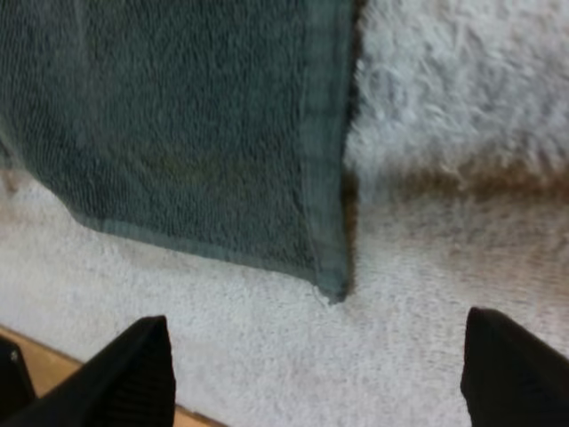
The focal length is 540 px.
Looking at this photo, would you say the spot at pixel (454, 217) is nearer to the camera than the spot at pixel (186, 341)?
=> Yes.
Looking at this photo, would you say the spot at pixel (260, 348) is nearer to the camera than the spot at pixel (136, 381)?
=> No.
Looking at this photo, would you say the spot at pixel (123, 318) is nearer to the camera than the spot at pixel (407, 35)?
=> No.
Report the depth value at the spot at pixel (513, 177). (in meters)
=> 0.15 m.
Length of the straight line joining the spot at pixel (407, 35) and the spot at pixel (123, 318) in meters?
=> 0.23 m.
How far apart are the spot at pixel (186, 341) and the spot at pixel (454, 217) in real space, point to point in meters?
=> 0.16 m.
